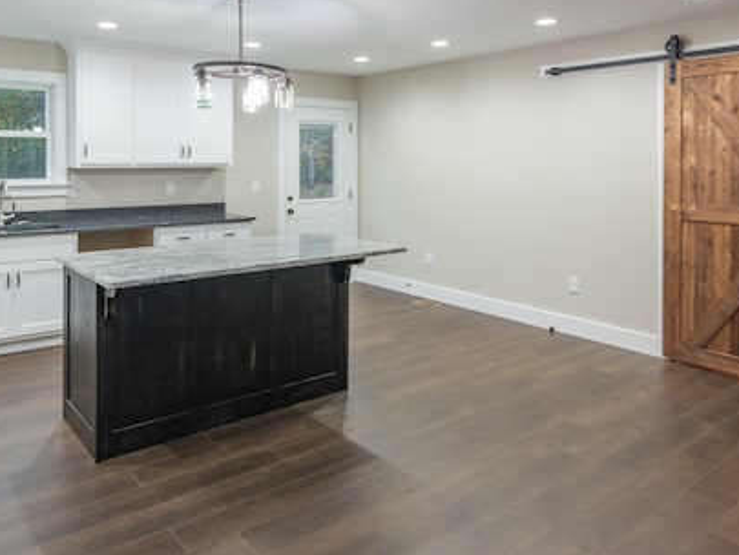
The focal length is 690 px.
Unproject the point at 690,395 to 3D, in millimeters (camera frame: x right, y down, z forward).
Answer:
(1955, 718, 4342)

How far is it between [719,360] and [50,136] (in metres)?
5.32

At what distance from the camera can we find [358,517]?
2.77 metres

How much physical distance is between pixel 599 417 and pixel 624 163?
2.22m

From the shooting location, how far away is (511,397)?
4232 millimetres

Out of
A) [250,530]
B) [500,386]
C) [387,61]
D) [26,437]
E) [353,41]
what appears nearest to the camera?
[250,530]

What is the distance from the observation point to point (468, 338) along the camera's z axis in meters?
5.55

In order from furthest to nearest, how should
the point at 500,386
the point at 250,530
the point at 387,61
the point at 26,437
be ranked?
the point at 387,61 > the point at 500,386 > the point at 26,437 > the point at 250,530

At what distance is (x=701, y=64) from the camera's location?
4730 mm

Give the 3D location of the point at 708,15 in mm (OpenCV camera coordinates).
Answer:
(2232, -1731, 4642)

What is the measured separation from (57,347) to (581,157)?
4.33 m

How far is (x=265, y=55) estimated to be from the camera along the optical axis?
20.2ft

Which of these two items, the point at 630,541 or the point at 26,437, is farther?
the point at 26,437

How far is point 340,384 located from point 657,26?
11.0 feet

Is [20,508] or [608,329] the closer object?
[20,508]

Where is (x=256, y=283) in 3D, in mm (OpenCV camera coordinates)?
(-622, 34, 3722)

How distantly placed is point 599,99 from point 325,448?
358cm

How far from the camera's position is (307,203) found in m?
7.47

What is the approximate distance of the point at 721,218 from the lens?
4.76 meters

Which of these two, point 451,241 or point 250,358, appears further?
point 451,241

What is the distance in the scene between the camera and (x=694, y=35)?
4759 mm

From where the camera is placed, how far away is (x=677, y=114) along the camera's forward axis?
4.90m

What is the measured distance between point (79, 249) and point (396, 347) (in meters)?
2.67
